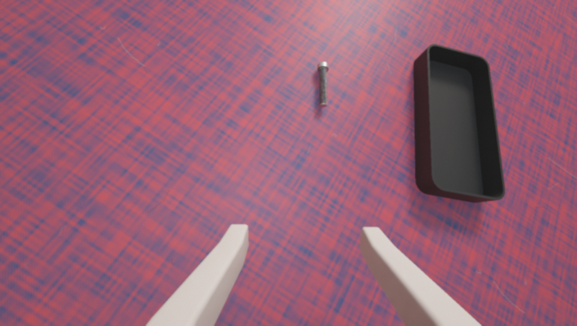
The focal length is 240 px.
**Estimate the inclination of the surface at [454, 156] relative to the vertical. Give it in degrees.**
90°

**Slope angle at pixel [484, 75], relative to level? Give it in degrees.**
90°

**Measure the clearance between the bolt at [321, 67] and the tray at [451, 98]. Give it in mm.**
79 millimetres

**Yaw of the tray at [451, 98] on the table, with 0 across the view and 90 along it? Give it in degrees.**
82°

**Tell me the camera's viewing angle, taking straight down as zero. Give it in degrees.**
19°

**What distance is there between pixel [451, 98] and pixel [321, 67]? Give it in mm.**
123 millimetres

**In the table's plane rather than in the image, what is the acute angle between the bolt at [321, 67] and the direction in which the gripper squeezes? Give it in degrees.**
89°

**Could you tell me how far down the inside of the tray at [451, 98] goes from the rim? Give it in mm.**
16 millimetres

